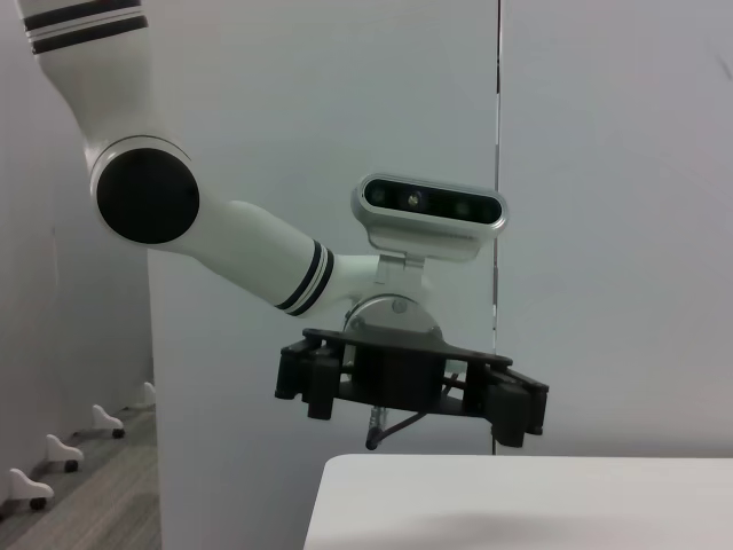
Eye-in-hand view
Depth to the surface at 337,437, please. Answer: 81.4 centimetres
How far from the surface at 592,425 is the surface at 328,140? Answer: 44.3 centimetres
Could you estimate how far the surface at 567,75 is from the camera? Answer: 74.5 centimetres
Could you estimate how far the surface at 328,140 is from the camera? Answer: 76.0 centimetres
